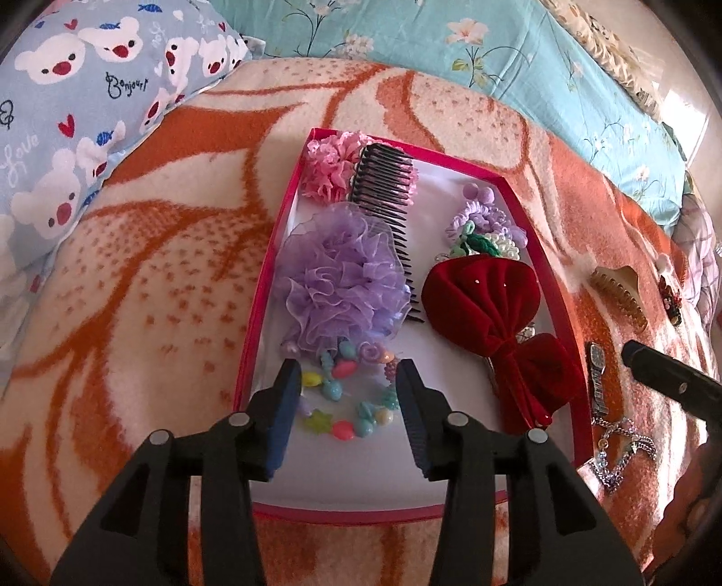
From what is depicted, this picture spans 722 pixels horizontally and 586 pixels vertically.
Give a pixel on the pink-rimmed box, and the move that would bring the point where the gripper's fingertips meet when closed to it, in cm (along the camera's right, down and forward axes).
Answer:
(266, 293), offset (-4.1, -3.5, 0.7)

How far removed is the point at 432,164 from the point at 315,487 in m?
0.287

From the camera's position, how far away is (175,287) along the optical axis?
0.491ft

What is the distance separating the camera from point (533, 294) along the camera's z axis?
15.6 centimetres

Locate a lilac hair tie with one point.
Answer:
(483,219)

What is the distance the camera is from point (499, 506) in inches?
4.24

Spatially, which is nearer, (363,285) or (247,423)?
(247,423)

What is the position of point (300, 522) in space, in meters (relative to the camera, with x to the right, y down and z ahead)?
(-0.018, 0.087, 0.079)

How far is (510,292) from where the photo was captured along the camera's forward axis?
158mm

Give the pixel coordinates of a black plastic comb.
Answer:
(388, 189)

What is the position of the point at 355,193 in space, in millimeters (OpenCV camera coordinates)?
(6, -70, 184)

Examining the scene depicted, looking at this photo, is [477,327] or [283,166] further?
[283,166]

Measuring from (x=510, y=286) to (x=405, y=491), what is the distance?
0.450ft

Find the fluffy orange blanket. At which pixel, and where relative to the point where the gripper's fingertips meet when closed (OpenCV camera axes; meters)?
(136, 271), offset (-0.143, -0.051, 0.019)

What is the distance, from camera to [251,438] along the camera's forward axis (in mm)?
71

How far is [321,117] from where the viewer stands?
27.2 cm

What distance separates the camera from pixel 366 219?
14.5 cm

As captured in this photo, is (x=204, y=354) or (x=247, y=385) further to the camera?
(x=204, y=354)

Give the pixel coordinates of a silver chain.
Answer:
[623, 451]

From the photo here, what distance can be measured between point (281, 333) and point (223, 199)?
13.1 cm

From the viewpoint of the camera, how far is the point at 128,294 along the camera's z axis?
14.0 cm

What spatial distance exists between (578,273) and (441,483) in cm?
32.3

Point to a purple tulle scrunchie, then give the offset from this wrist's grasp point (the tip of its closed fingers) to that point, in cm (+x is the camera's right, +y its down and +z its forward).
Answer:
(343,280), offset (-0.1, -4.2, 0.1)
